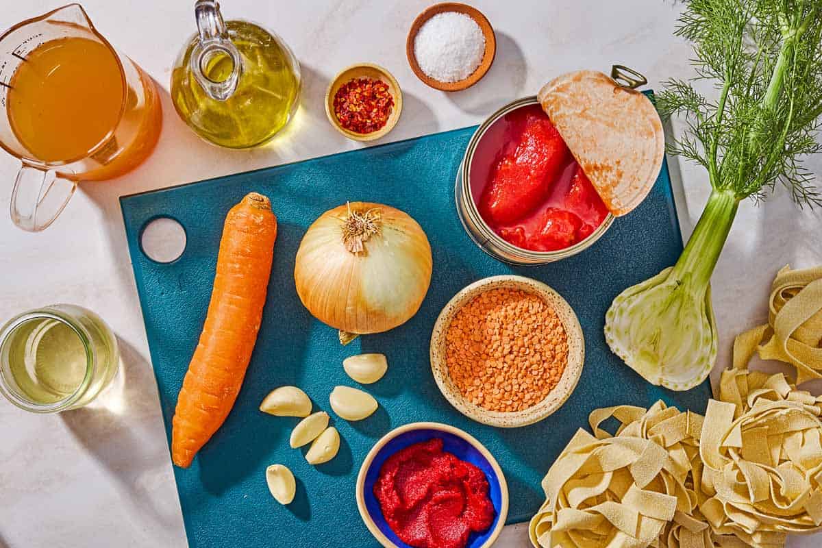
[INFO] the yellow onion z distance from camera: 64.3 cm
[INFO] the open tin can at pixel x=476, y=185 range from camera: 66.3 cm
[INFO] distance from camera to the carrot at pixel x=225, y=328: 67.9 cm
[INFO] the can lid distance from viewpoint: 63.9 cm
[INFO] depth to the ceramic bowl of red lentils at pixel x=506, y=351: 68.5 cm
